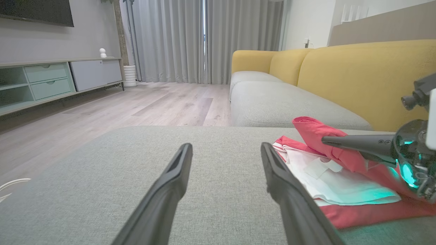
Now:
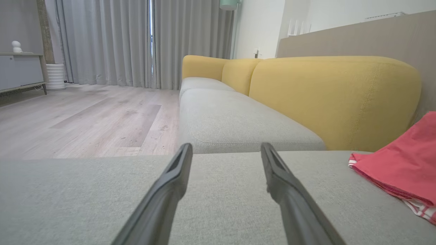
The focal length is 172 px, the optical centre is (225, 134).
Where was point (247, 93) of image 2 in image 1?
[296, 84]
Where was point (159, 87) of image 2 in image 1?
[210, 82]
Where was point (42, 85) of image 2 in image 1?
[121, 83]
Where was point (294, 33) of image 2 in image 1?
[349, 19]
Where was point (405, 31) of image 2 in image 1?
out of view
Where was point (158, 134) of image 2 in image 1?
[213, 122]
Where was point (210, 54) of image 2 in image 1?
[259, 47]
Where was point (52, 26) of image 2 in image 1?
[126, 34]
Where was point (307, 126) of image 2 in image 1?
[356, 112]
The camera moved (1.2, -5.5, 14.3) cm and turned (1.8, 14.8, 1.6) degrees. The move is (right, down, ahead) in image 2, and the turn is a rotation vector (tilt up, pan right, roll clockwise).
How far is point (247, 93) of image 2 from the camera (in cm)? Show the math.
Match in image 1: (296, 84)
Lens distortion: small
Corrected for the turn = (296, 84) rotated by (-1.8, -14.8, -1.6) degrees = (246, 92)
Parallax in x = 246 - 247 = -1 px, too small to triangulate
Depth ≈ 164.4 cm
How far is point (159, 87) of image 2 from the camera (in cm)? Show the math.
Match in image 1: (210, 82)
Lens distortion: small
Corrected for the turn = (210, 82) rotated by (-1.8, -14.8, -1.6) degrees = (162, 86)
Parallax in x = 162 - 159 = 3 px, too small to triangulate
Depth ≈ 336.3 cm
